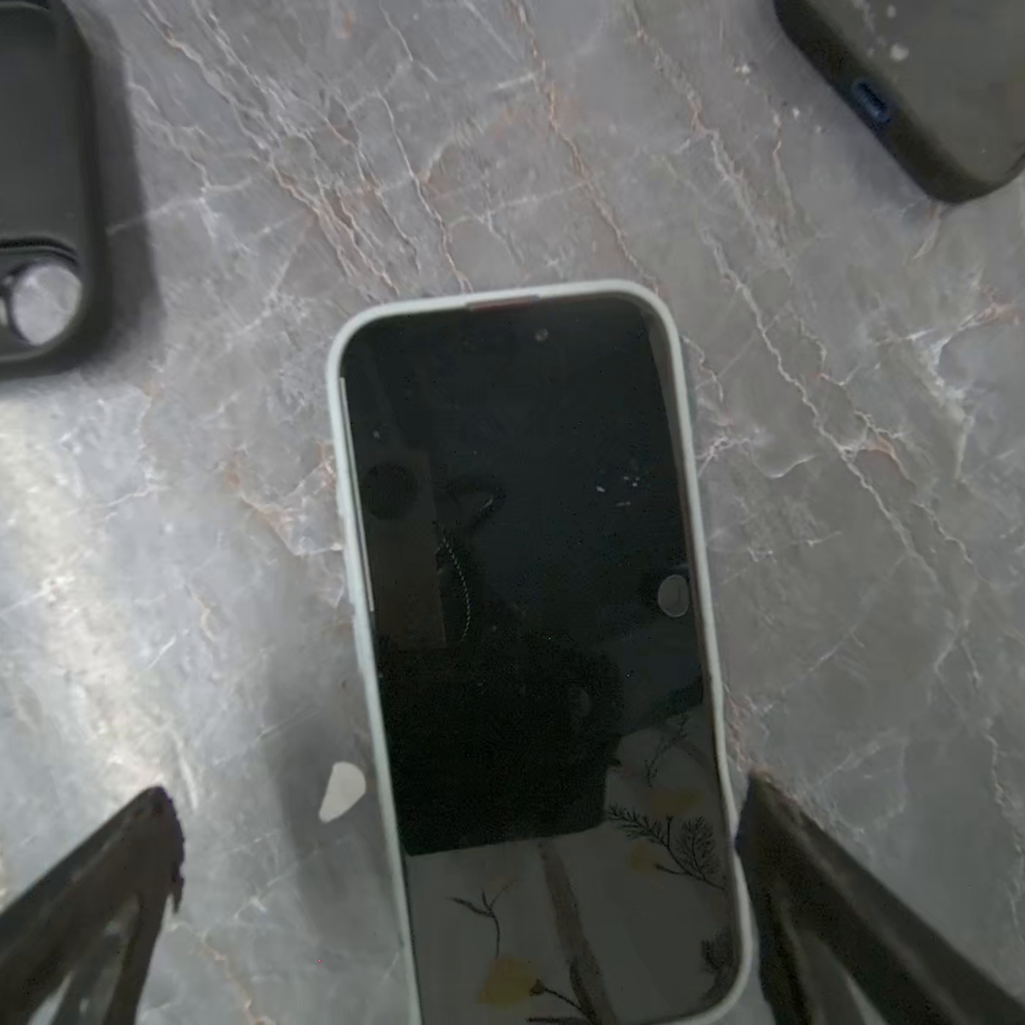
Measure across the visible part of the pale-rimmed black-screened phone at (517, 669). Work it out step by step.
Real span ≈ 8.0 cm
Edges: (365, 693), (716, 638)
Span in the image = √((716 − 365)² + (693 − 638)²) = 355 px
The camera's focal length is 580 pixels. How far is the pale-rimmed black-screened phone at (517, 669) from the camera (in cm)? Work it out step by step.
Distance = focal length × real span / span in the image = 580 × 8.0 / 355 = 13.1 cm
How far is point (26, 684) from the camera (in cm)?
11.7
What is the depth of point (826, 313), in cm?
14.0
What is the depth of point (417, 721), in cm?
12.3
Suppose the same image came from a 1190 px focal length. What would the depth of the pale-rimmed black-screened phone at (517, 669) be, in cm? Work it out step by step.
Distance = focal length × real span / span in the image = 1190 × 8.0 / 355 = 26.8 cm
